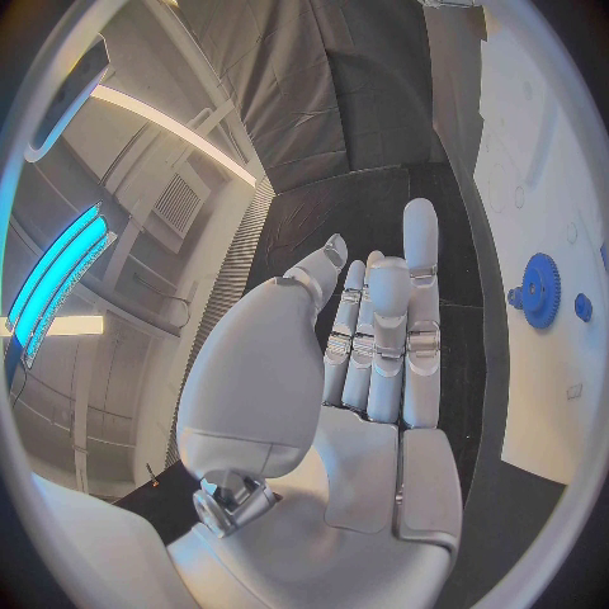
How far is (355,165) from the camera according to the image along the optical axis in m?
1.011

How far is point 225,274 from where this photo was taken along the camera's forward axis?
140.0cm

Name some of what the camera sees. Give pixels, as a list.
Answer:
- gear (542, 289)
- board (547, 152)

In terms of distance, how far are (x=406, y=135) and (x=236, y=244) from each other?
4.900 ft

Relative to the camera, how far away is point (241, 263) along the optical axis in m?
1.327

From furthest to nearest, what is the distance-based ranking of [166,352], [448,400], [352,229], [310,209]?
[166,352] > [310,209] > [352,229] > [448,400]

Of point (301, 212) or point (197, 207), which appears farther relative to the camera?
point (197, 207)

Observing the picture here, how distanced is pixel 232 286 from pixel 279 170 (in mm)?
836

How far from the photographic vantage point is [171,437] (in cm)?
108.5

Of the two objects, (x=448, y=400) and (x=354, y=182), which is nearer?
(x=448, y=400)

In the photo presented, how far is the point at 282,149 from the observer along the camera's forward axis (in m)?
1.084

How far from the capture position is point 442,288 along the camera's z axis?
60.8 centimetres

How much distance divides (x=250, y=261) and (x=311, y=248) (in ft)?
1.818

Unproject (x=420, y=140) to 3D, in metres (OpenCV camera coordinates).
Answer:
(0.689, -0.808, 0.727)

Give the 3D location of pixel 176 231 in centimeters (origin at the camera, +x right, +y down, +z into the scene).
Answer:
(-131.5, -60.1, 138.2)

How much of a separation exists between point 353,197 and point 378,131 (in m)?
0.398

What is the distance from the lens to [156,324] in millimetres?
1296

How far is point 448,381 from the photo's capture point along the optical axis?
0.531 metres
